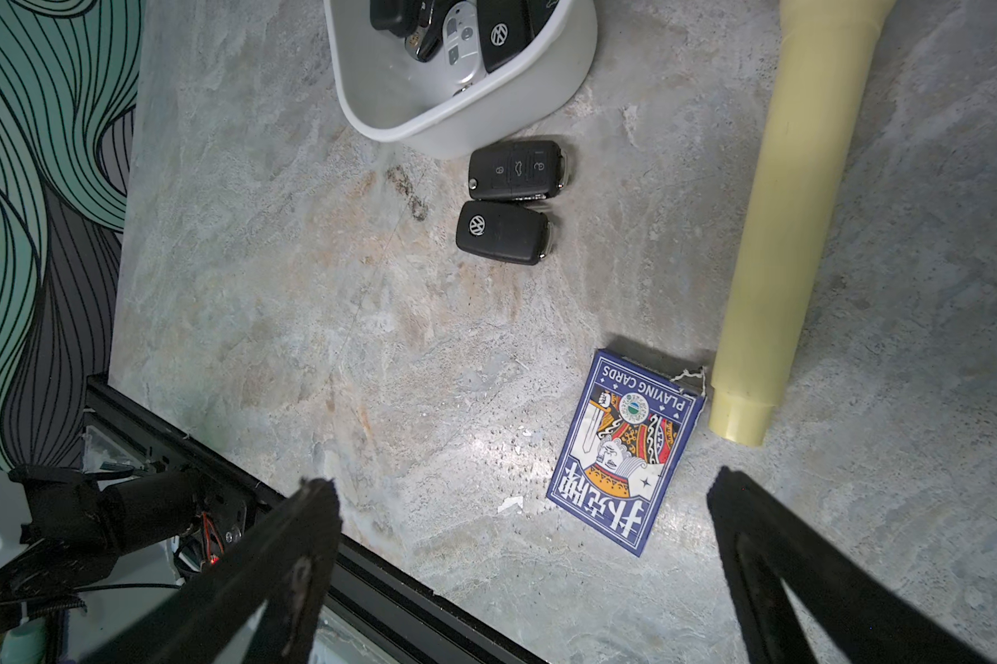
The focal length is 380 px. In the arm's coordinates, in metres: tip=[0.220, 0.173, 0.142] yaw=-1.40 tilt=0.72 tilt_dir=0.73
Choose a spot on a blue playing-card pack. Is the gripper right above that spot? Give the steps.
Blue playing-card pack: at (623, 453)
Going straight down, the gripper lands at: (618, 461)
Offset right in the image ≈ 0.003 m
Offset up in the image ≈ 0.004 m
Image right, in the arm's axes = (cos(yaw), sin(yaw)) = (cos(-1.40), sin(-1.40)) = (0.170, -0.985)
Image up, in the arm's axes = (-sin(yaw), cos(yaw)) = (0.985, 0.170)
Move = offset right · image right + offset up · image up = 0.003 · (0.170, -0.985) + 0.004 · (0.985, 0.170) = (0.004, -0.002) m
Target = tip + move = (0.220, 0.173) + (0.004, -0.002) = (0.224, 0.171) m
Distance to move = √(0.004² + (-0.002)²) = 0.004 m
Lined up (within 0.02 m)? 0.004 < 0.02, so yes
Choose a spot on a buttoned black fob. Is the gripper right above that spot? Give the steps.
Buttoned black fob: at (516, 169)
Going straight down, the gripper lands at: (618, 461)
Offset right in the image ≈ -0.060 m
Offset up in the image ≈ 0.167 m
Image right, in the arm's axes = (cos(yaw), sin(yaw)) = (cos(-1.40), sin(-1.40)) = (0.170, -0.985)
Image up, in the arm's axes = (-sin(yaw), cos(yaw)) = (0.985, 0.170)
Move = offset right · image right + offset up · image up = -0.060 · (0.170, -0.985) + 0.167 · (0.985, 0.170) = (0.154, 0.087) m
Target = tip + move = (0.220, 0.173) + (0.154, 0.087) = (0.374, 0.260) m
Distance to move = √(0.154² + 0.087²) = 0.177 m
Lined up (within 0.02 m)? 0.177 ≥ 0.02, so no
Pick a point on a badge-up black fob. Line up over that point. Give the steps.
Badge-up black fob: at (502, 231)
Going straight down, the gripper lands at: (618, 461)
Offset right in the image ≈ -0.071 m
Offset up in the image ≈ 0.131 m
Image right, in the arm's axes = (cos(yaw), sin(yaw)) = (cos(-1.40), sin(-1.40)) = (0.170, -0.985)
Image up, in the arm's axes = (-sin(yaw), cos(yaw)) = (0.985, 0.170)
Move = offset right · image right + offset up · image up = -0.071 · (0.170, -0.985) + 0.131 · (0.985, 0.170) = (0.117, 0.092) m
Target = tip + move = (0.220, 0.173) + (0.117, 0.092) = (0.337, 0.265) m
Distance to move = √(0.117² + 0.092²) = 0.149 m
Lined up to begin with (within 0.02 m)? 0.149 ≥ 0.02, so no
